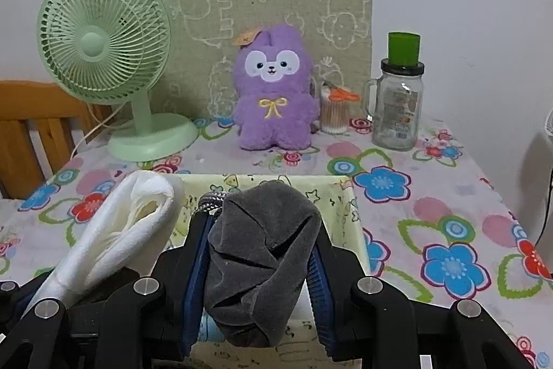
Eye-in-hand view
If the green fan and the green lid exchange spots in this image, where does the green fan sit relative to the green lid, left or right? Right.
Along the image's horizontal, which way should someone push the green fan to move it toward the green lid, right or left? Right.
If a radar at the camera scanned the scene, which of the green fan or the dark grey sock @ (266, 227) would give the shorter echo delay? The dark grey sock.
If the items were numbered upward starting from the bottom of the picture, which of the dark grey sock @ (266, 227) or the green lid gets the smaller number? The dark grey sock.
